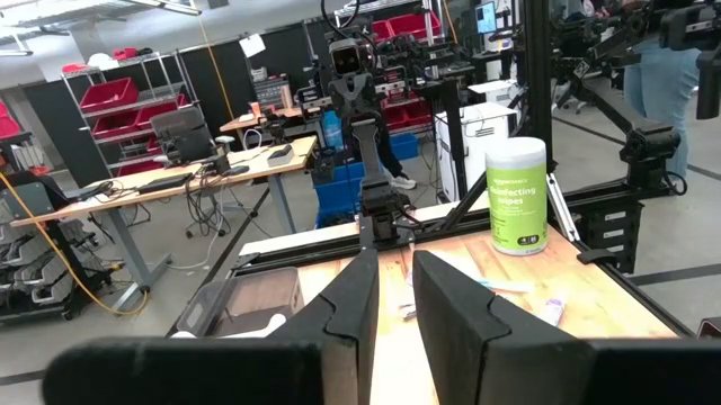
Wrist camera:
Point <136, 276> has a depth from the camera of 8.7 ft.
From the viewpoint of this photo, point <42, 197> is 6.9 ft away.
Between point <225, 299> and point <158, 224>, the object deeper in the scene is point <158, 224>.
